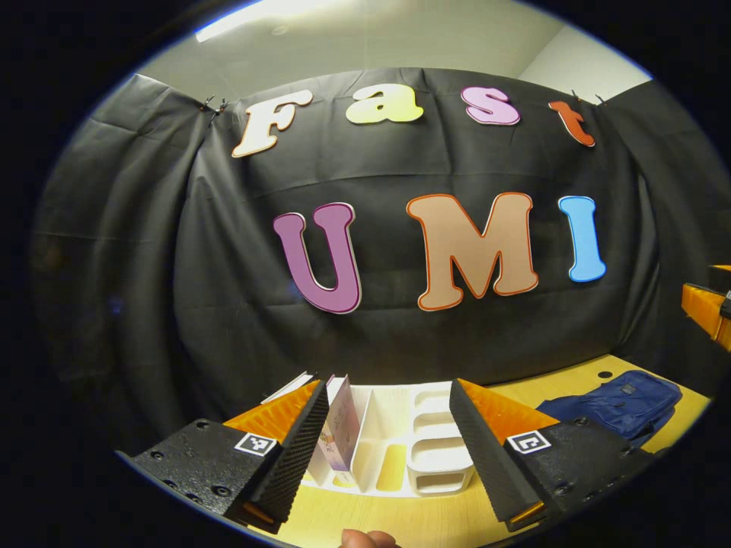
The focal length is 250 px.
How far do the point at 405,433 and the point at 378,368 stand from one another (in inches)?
9.23

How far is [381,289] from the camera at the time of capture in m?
0.59

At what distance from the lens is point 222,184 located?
0.65 meters

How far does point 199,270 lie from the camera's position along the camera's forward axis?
2.009 feet

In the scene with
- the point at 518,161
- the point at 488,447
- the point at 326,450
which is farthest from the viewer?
the point at 518,161

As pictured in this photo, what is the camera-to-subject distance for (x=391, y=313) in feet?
1.96

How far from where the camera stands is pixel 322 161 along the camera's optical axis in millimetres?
597

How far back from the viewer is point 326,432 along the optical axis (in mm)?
284

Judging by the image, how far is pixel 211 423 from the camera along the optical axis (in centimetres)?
6.8

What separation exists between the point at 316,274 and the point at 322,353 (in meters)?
0.26

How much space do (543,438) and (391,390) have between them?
0.43 m

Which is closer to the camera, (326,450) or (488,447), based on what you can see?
(488,447)

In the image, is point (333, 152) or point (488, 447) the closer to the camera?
point (488, 447)

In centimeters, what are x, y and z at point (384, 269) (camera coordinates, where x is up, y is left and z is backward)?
(1.4, -4.7, -58.5)

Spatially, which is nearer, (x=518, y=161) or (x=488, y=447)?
(x=488, y=447)

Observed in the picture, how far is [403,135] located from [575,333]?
844 mm

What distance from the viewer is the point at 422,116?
0.56 metres

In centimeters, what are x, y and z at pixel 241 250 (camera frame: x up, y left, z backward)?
(7.7, 35.8, -63.7)

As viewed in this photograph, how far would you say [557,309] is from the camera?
529 millimetres

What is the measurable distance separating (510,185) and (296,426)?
0.70m

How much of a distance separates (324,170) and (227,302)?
1.653ft

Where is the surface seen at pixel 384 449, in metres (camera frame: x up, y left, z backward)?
(-0.440, -0.031, -0.406)

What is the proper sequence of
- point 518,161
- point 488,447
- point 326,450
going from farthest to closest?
1. point 518,161
2. point 326,450
3. point 488,447
